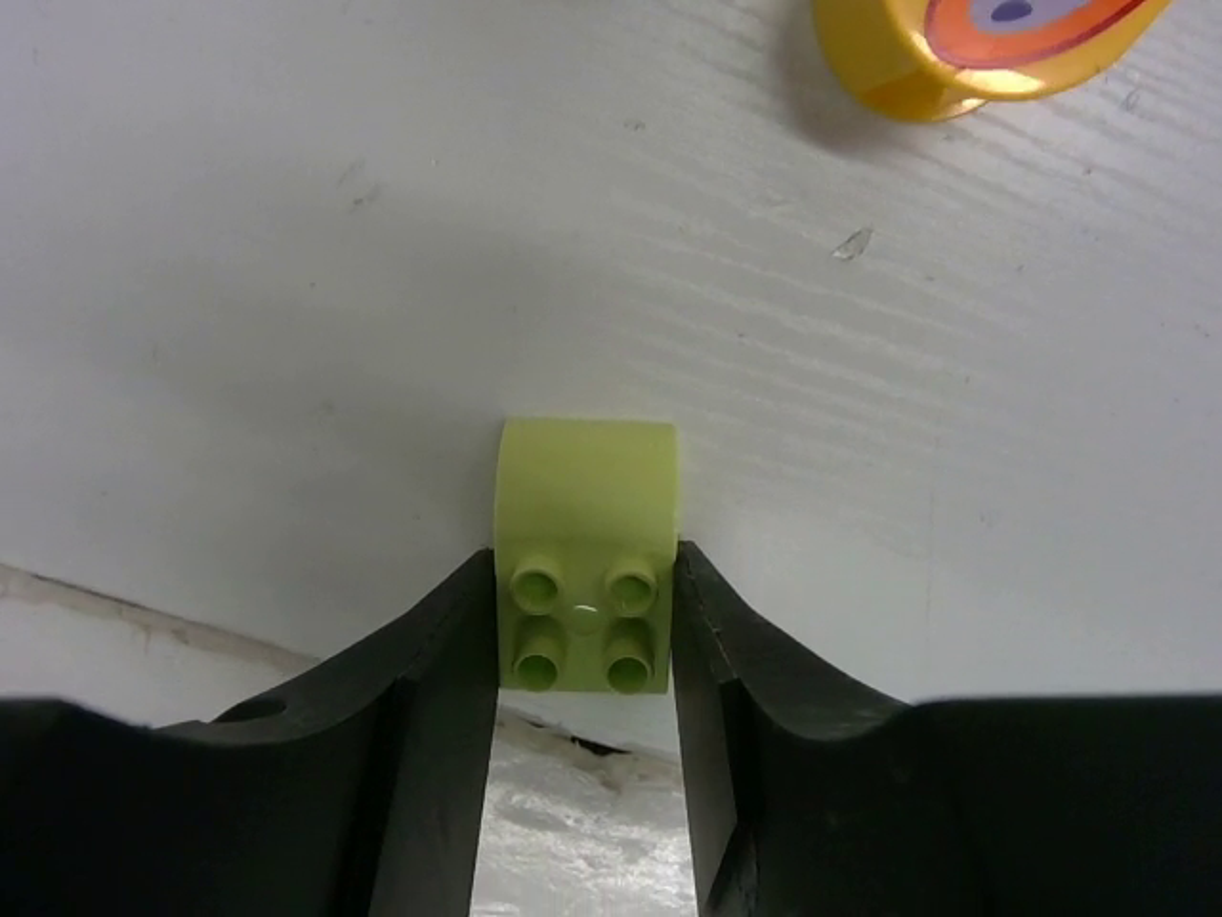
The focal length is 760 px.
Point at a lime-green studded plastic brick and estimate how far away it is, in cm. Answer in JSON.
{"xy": [587, 488], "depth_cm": 13.0}
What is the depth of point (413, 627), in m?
0.101
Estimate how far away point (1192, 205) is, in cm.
12.9
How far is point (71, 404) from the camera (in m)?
0.143
